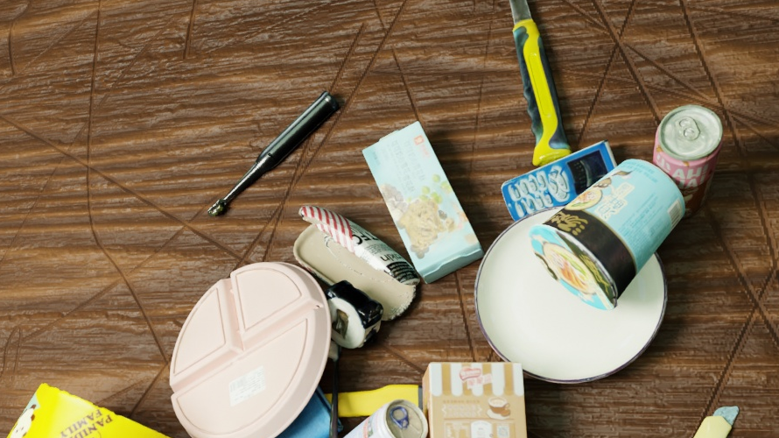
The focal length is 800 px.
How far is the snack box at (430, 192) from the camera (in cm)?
91.2
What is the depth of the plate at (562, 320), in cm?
84.2
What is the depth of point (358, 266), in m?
0.88
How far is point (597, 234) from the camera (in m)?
0.73
